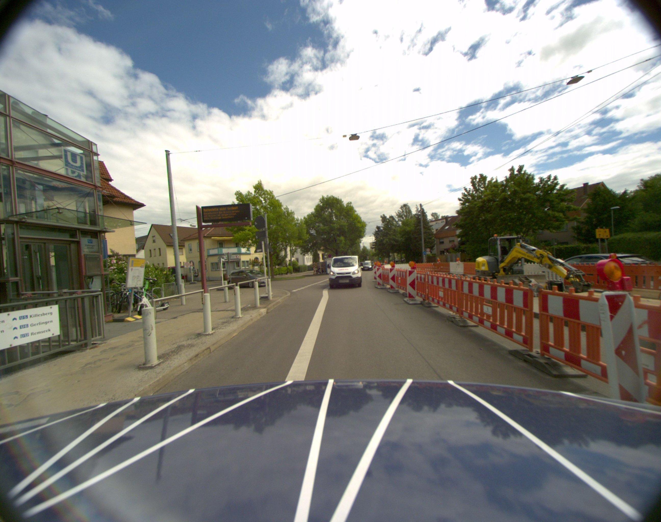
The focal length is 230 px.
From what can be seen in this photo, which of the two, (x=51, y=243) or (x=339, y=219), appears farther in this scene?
(x=339, y=219)

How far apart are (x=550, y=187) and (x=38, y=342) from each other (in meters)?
31.4

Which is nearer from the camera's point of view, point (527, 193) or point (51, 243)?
point (51, 243)

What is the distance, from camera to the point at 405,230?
196ft

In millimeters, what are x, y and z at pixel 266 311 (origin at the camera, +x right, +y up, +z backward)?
(-2154, -1586, -7655)

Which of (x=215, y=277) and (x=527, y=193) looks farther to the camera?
(x=215, y=277)

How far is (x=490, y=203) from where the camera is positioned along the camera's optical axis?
2679 centimetres

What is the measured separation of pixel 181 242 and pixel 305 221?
91.7 ft

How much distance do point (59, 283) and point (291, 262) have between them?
4710cm

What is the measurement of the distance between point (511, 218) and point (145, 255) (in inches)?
2612

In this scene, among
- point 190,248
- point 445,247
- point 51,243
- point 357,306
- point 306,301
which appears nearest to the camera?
point 51,243

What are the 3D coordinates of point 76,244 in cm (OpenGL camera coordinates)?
(-635, 47, -577)

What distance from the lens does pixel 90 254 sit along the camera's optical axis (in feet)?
20.1

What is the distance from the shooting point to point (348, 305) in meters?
8.95

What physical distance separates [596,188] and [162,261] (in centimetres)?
6789

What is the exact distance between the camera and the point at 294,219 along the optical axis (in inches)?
1154

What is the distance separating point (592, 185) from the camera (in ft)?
109

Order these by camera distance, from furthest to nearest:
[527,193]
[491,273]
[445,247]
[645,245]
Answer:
[445,247] > [527,193] > [645,245] > [491,273]

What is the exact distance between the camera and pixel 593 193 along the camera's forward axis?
29.5m

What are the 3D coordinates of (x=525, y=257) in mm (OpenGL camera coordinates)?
(7419, 219, -8872)

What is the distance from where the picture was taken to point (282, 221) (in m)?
25.3

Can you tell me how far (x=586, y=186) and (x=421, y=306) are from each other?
41.8 m

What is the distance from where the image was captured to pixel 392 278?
1130cm
